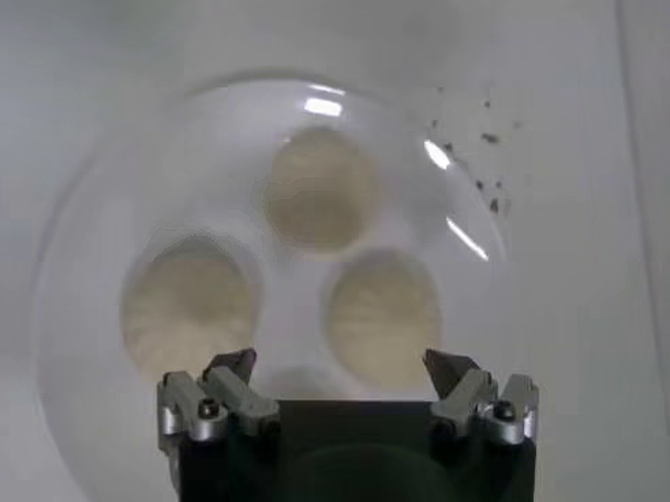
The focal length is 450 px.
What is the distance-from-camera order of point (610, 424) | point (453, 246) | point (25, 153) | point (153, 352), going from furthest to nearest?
point (610, 424)
point (453, 246)
point (25, 153)
point (153, 352)

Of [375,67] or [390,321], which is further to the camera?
[375,67]

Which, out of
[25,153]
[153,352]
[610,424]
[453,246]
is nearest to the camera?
[153,352]

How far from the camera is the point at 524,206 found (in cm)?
37.8

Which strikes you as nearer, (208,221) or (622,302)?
(208,221)

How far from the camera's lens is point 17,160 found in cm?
27.3

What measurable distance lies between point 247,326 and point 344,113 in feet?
0.530

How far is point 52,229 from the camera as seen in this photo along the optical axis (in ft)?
0.901

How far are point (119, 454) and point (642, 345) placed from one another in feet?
1.383

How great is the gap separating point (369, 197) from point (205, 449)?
0.226m

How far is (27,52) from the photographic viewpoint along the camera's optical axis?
0.925ft

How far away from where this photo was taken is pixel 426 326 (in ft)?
1.090

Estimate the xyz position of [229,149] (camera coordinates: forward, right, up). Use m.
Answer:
(0.298, -0.071, 0.068)

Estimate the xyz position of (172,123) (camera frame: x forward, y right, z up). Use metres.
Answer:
(0.281, -0.103, 0.081)

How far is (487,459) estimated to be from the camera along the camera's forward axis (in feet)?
0.463

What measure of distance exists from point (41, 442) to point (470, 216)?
32.0 cm

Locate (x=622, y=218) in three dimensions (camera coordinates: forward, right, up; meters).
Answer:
(0.406, 0.258, 0.029)

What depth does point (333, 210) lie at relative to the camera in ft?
1.051

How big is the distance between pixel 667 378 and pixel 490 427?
13.78 inches

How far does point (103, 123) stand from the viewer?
291 mm

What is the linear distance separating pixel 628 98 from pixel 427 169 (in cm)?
23.9

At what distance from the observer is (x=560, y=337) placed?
1.225 ft
